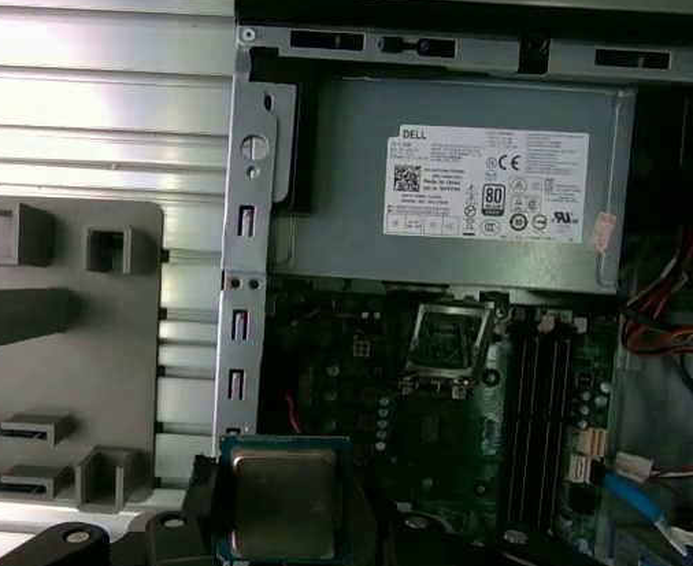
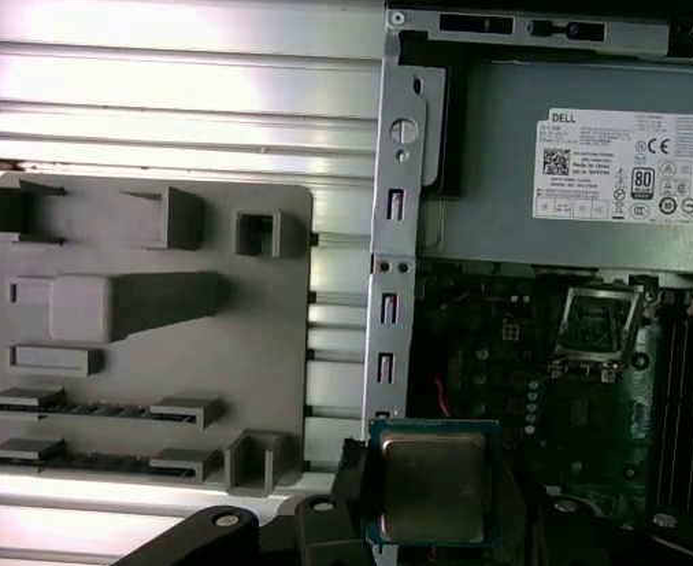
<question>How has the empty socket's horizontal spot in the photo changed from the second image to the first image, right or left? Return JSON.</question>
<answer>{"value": "left"}</answer>
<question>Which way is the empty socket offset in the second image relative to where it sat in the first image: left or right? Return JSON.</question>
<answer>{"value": "right"}</answer>
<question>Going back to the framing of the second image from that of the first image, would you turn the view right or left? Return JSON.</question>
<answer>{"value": "left"}</answer>
